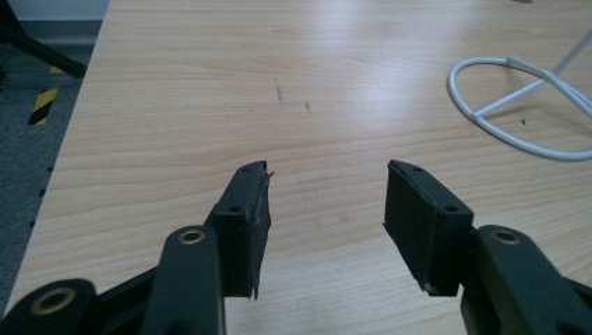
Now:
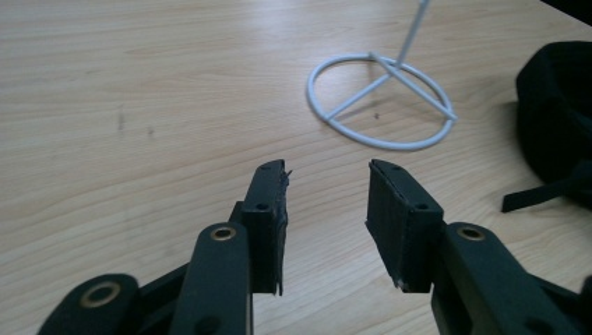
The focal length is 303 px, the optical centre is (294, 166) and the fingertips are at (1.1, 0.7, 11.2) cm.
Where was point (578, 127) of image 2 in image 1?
out of view
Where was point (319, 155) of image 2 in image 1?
[470, 151]
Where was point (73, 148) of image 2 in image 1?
[241, 111]
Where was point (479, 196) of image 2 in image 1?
out of view
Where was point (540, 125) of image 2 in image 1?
out of view
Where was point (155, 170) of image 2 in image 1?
[318, 142]
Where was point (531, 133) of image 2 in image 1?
out of view
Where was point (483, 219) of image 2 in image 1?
out of view
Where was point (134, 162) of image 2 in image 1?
[297, 131]
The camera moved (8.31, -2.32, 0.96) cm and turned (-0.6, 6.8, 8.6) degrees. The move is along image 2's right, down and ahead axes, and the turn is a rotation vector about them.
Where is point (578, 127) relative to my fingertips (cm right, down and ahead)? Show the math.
In image 1: out of view, so can't triangulate
Depth: about 20.5 cm
Right of the camera: about 19.4 cm
Down from the camera: about -2.7 cm
From the fingertips = (right, down, depth) - fingertips = (19.4, -2.7, 20.5) - (1.1, 0.7, 11.2) = (18.3, -3.4, 9.3) cm
Between the fingers? no
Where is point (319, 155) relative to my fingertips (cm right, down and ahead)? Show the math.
In image 1: (470, 151)
Lens distortion: small
With the camera's turn undone = (470, 151) rotated by (0.6, -6.8, -8.6) degrees = (421, 127)
Disparity in x = 421 - 319 = 102 px
Pixels from centre = 421 - 294 = 127 px
Depth = (focal length * move right - pixels from centre * move ahead) / disparity = (303 * 8.31 - 127 * 0.96) / 102 = (2517.93 - 121.92) / 102 = 2396.01 / 102 = 23.5 cm
Right of the camera = (x - centre x) * depth / focal length = (319 - 294) * 23.5 / 303 = 1.9 cm
Down from the camera = (y - centre y) * depth / focal length = (155 - 166) * 23.5 / 303 = -0.9 cm
From the fingertips = (right, down, depth) - fingertips = (1.9, -0.9, 23.5) - (1.1, 0.7, 11.2) = (0.8, -1.6, 12.3) cm
Between the fingers? no
